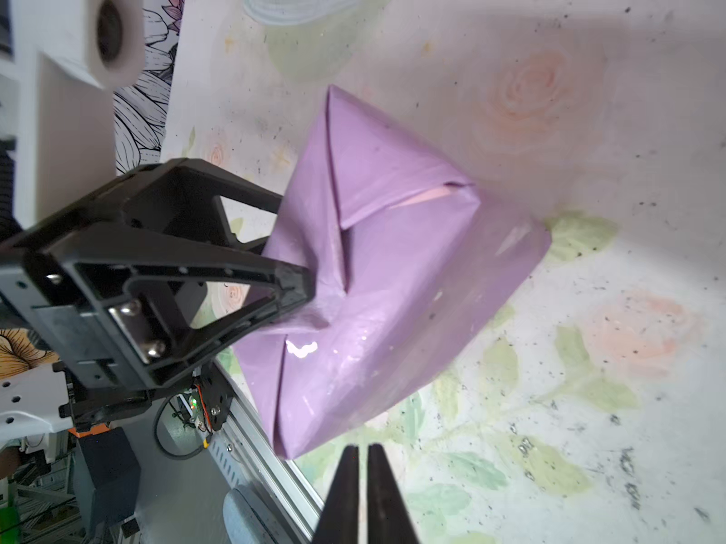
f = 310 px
farthest of the spot at pixel 551,478 and the spot at pixel 376,215 - the spot at pixel 551,478
line length the slit at pixel 424,197 to the spot at pixel 78,207 - 14.1 cm
viewer distance to the slit at pixel 424,197 - 9.6 cm
the spot at pixel 376,215–the spot at pixel 565,79 distance - 16.9 cm
